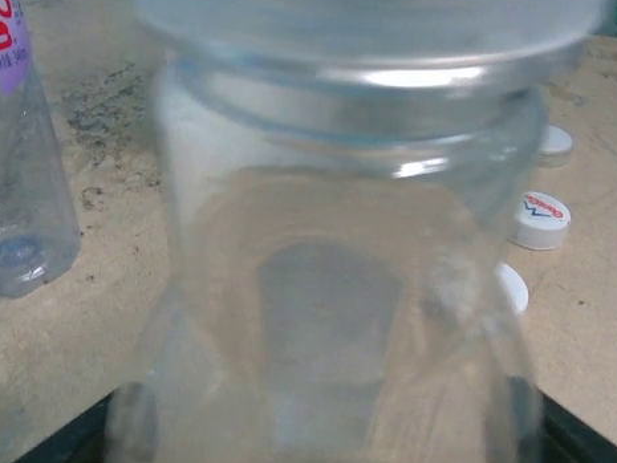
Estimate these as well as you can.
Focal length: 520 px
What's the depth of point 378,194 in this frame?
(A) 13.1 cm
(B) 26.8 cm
(B) 26.8 cm
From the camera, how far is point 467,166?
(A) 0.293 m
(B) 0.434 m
(A) 0.293 m
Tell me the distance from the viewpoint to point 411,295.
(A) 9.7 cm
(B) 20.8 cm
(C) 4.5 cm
(B) 20.8 cm
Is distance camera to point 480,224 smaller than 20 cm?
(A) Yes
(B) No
(B) No
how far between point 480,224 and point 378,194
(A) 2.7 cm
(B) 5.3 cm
(B) 5.3 cm
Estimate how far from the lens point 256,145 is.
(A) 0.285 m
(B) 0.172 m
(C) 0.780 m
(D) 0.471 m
(A) 0.285 m
